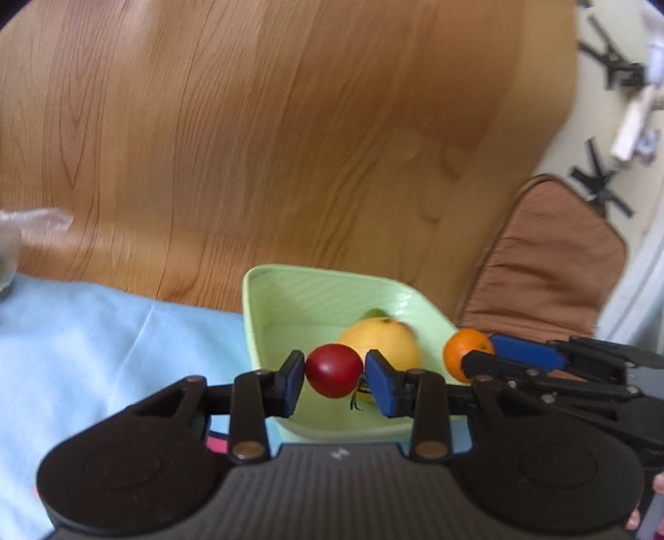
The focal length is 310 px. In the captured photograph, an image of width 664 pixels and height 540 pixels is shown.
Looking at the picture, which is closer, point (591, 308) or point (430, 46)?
point (430, 46)

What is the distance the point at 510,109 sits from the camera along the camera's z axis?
224 millimetres

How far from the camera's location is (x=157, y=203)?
9.72 inches

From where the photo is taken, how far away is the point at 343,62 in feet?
0.641

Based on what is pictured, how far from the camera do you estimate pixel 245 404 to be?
0.080 metres

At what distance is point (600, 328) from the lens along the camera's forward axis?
1.531ft

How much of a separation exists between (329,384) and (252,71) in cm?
22.8

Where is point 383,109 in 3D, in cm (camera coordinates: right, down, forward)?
(3.6, -14.5, 22.3)

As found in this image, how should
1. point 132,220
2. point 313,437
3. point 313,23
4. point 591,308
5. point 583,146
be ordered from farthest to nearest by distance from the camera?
point 591,308, point 583,146, point 132,220, point 313,23, point 313,437

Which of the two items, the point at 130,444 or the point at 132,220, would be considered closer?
the point at 130,444

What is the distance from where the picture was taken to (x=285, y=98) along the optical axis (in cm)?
20.9

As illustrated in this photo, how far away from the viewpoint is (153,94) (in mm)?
187

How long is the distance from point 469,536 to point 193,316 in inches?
9.99

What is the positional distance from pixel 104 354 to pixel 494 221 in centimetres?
39.0

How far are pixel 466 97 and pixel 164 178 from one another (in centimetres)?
27.8

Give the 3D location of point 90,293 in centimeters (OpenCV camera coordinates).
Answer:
(-22.5, 0.7, 21.3)

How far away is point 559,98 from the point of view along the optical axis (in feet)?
0.692

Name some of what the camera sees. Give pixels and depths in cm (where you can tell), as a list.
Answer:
- green fruit (375, 313)
- light blue tablecloth (103, 345): 17.6 cm
- yellow lemon (386, 338): 20.2 cm
- red tomato (333, 370): 13.9 cm
- green basket (320, 286): 27.3 cm
- wooden panel (290, 144): 23.6 cm
